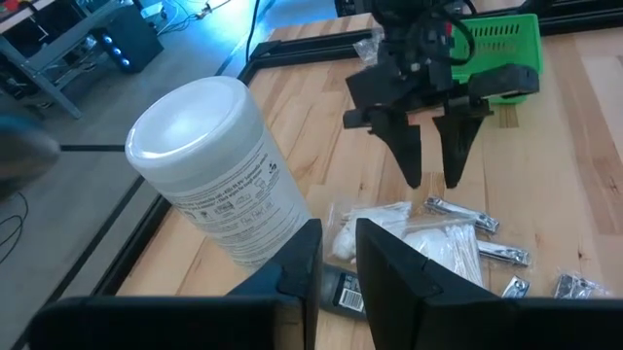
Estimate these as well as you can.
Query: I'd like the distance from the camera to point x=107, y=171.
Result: In this image, the depth of point x=107, y=171 is roughly 88.5 inches.
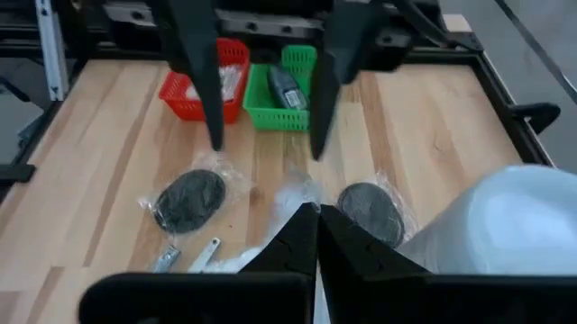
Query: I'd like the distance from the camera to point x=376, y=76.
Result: In this image, the depth of point x=376, y=76 is roughly 21.0 inches.
